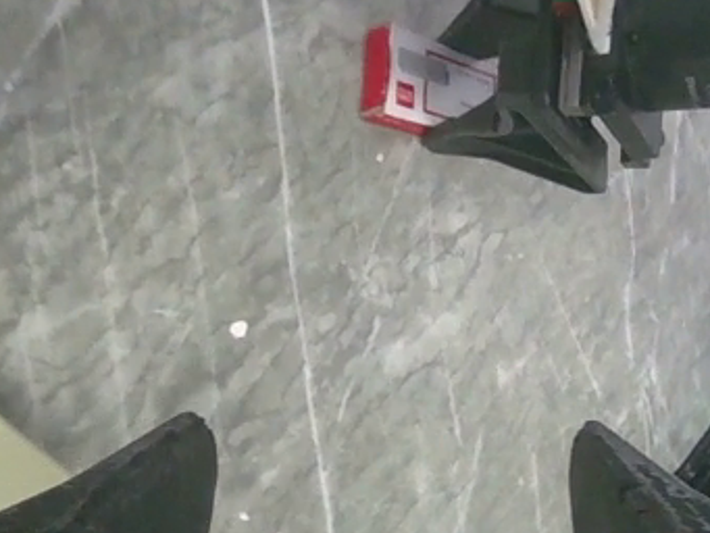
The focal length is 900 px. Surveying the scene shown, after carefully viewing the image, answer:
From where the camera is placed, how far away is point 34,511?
0.100 meters

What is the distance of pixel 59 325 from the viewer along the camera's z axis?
0.292m

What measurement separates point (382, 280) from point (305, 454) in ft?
0.261

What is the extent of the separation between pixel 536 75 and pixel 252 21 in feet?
0.396

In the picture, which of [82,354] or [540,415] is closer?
[82,354]

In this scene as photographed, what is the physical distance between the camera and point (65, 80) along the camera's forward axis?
29.8 centimetres

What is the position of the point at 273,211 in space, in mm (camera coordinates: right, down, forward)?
(-30, -20, 345)

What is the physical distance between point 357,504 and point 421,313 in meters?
0.086

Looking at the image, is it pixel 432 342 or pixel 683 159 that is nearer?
pixel 432 342

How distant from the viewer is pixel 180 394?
31.6 centimetres

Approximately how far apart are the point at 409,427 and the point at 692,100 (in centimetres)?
17.7

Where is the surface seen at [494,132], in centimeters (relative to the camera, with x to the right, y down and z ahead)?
(5.2, -4.9, 33.4)

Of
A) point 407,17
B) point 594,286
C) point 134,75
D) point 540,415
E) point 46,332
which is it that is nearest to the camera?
point 46,332

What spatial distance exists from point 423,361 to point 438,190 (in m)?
0.076

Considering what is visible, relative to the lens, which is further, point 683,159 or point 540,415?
point 683,159

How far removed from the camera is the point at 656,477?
0.350 ft

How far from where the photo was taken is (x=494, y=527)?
41.2 cm

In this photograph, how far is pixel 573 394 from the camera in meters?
0.454

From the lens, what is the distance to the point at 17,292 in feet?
0.934

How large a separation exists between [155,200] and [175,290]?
3.1 cm

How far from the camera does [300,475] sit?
346mm

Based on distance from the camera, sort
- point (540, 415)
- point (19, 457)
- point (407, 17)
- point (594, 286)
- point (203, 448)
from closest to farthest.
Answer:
point (203, 448)
point (19, 457)
point (407, 17)
point (540, 415)
point (594, 286)

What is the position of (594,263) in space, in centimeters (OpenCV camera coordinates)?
(12.8, -0.1, 47.1)
